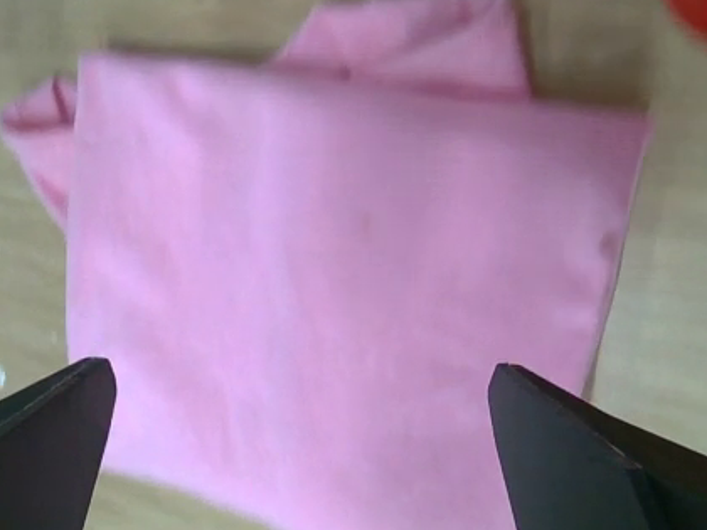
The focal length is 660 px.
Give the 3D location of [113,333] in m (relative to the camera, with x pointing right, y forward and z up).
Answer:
(-0.105, 0.280, -0.030)

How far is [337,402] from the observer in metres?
0.238

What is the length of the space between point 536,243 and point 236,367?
0.404 feet

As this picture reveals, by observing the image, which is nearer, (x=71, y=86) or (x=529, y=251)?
(x=529, y=251)

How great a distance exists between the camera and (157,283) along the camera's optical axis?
271mm

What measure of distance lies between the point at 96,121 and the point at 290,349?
0.129 meters

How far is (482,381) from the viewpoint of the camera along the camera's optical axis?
220 mm

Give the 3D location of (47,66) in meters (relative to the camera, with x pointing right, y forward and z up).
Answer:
(-0.145, 0.306, 0.094)

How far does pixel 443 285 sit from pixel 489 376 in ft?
0.111

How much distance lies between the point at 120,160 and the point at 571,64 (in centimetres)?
17.7

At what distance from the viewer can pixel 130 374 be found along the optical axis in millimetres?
279

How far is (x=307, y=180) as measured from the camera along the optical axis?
0.234m

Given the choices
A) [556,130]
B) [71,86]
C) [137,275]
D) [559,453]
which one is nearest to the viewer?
[559,453]

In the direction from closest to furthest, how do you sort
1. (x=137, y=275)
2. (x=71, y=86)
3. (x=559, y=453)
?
(x=559, y=453), (x=137, y=275), (x=71, y=86)

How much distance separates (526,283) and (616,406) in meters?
0.067

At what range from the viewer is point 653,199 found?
214 millimetres

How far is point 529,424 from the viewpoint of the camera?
0.124 metres

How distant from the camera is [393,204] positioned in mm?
219

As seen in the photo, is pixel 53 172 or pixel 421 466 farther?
pixel 53 172

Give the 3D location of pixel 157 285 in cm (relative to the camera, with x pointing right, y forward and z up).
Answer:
(-8.2, 27.1, -0.8)

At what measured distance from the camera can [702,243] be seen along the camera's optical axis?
21.2 centimetres

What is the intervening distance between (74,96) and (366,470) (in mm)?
213

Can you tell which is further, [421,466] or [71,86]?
[71,86]
